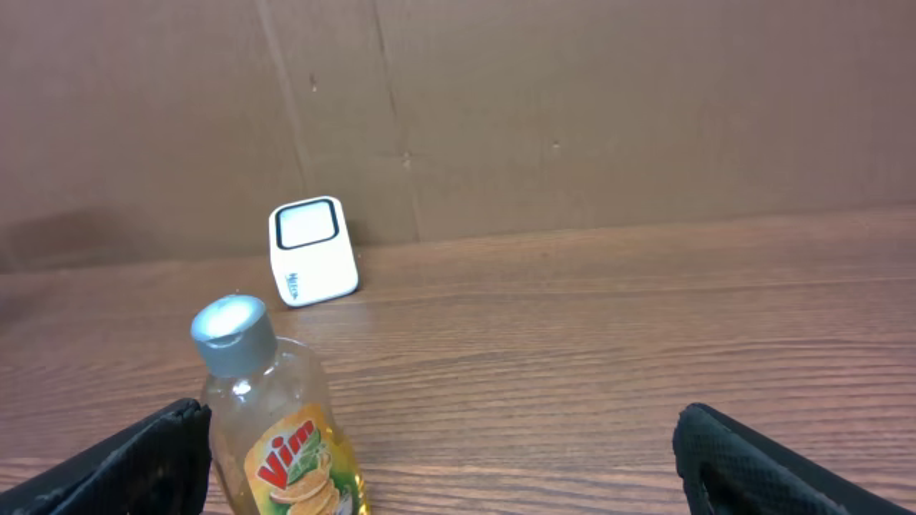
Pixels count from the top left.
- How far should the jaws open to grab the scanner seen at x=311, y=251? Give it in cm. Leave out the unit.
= 8.9
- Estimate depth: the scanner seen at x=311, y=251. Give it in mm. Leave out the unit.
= 519
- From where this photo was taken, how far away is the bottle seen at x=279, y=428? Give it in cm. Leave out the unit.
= 20.9
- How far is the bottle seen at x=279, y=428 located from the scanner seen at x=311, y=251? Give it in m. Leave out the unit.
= 0.331
